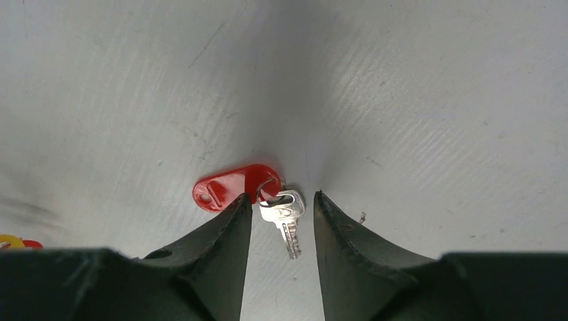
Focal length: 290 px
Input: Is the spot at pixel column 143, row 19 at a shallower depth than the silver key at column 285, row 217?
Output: yep
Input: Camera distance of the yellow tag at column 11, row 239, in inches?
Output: That's 6 in.
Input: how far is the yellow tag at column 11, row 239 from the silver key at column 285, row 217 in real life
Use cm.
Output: Roughly 15 cm in a straight line.
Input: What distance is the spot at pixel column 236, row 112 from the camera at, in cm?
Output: Looks like 13 cm.
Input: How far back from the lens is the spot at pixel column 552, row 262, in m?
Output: About 0.03 m from the camera.
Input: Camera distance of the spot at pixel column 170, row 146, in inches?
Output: 6 in from the camera.
